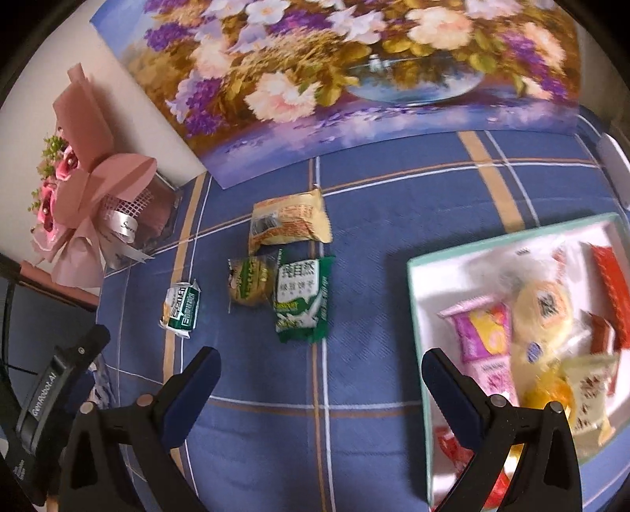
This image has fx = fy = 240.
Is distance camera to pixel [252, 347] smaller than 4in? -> No
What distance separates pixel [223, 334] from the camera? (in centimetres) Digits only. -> 25.7
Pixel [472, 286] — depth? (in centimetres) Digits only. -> 17.8
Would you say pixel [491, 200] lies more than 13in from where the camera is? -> No
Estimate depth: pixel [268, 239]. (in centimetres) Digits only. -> 25.3
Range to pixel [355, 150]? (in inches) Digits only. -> 10.8
